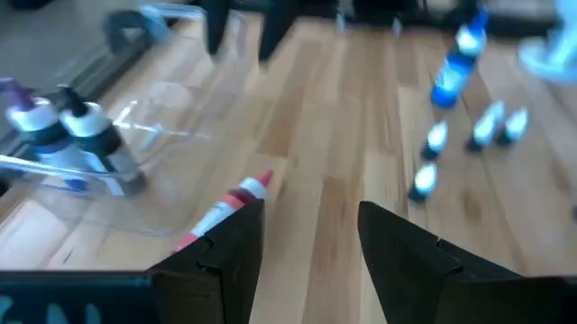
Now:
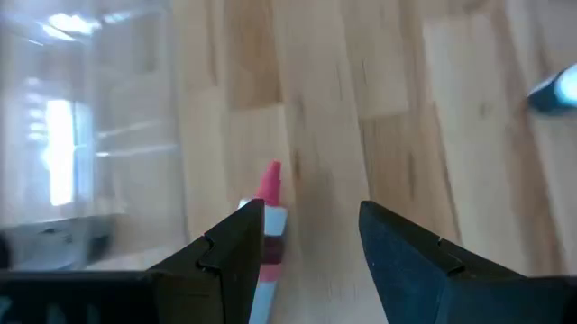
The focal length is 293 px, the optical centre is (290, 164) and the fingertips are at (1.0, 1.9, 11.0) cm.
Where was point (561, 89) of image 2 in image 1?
[418, 184]
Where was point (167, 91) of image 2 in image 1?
[224, 130]
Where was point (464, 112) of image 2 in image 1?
[377, 189]
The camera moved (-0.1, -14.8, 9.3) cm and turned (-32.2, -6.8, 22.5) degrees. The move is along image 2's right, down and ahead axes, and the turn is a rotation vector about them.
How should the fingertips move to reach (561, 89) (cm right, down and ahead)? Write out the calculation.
In image 1: (418, 184)
Lens distortion: small
Corrected for the turn = (418, 184) rotated by (32.2, 6.8, -22.5) degrees = (452, -73)
Parallax in y = -73 − 89 = -162 px
Pixels from centre = -73 − 164 = -237 px
Depth = (focal length × move down − pixels from centre × move ahead) / parallax = (293 × (-14.8) − (-237) × 9.3) / (-162) = (-4336.4 − (-2204.1)) / (-162) = -2132.3 / (-162) = 13.2 cm
Right of the camera ≈ 12.4 cm
Down from the camera ≈ -3.4 cm
From the fingertips = (right, down, depth) − fingertips = (12.4, -3.4, 13.2) − (1.0, 1.9, 11.0) = (11.4, -5.3, 2.2) cm
Between the fingers? no
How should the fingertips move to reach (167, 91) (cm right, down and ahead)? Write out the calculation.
In image 1: (224, 130)
Lens distortion: small
Corrected for the turn = (224, 130) rotated by (32.2, 6.8, -22.5) degrees = (202, -32)
Parallax in y = -32 − 91 = -123 px
Pixels from centre = -32 − 164 = -196 px
Depth = (focal length × move down − pixels from centre × move ahead) / parallax = (293 × (-14.8) − (-196) × 9.3) / (-123) = (-4336.4 − (-1822.8)) / (-123) = -2513.6 / (-123) = 20.4 cm
Right of the camera = (x − centre x) × depth / focal length = (167 − 290) × 20.4 / 293 = -8.6 cm
Down from the camera = (y − centre y) × depth / focal length = (91 − 164) × 20.4 / 293 = -5.1 cm
From the fingertips = (right, down, depth) − fingertips = (-8.6, -5.1, 20.4) − (1.0, 1.9, 11.0) = (-9.6, -7.0, 9.4) cm
Between the fingers? no
